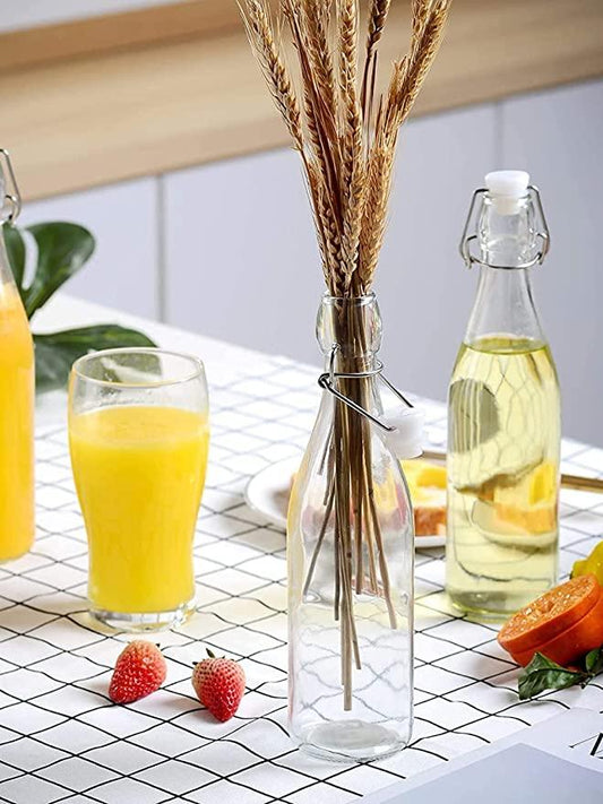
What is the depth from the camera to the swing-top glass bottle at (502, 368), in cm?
168.4
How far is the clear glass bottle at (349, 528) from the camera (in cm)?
152.1
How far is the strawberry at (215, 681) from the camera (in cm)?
156.8
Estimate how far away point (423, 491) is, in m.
1.878
